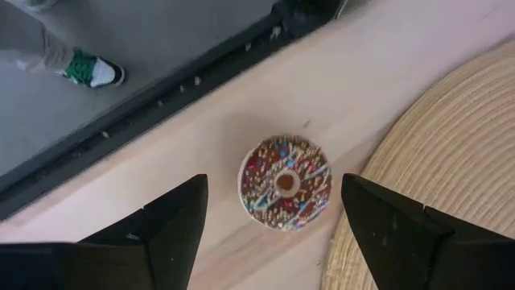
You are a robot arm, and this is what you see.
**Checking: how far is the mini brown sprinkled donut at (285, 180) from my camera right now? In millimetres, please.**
129 mm

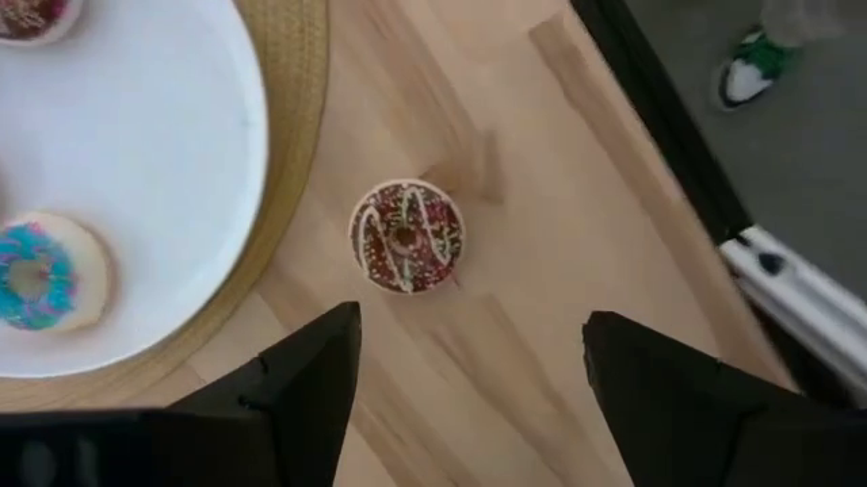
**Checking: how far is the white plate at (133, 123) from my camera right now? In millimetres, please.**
174 mm

